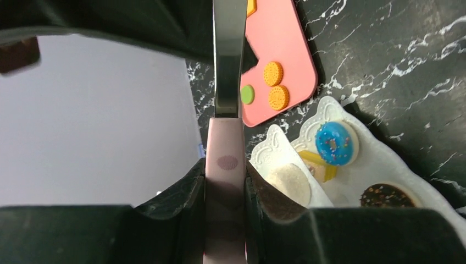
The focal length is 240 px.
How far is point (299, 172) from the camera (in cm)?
26.6
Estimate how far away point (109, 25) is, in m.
0.105
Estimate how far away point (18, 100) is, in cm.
61.4
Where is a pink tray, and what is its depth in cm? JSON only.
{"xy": [274, 31], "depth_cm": 46.1}
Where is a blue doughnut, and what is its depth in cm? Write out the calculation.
Pixel: (337, 142)
Edges: (337, 121), (337, 165)
Apparent span = 165 − 121 = 44 px
Actual span ≈ 6.4 cm
Depth = focal length × actual span / apparent span = 240 × 6.4 / 44 = 34.9 cm
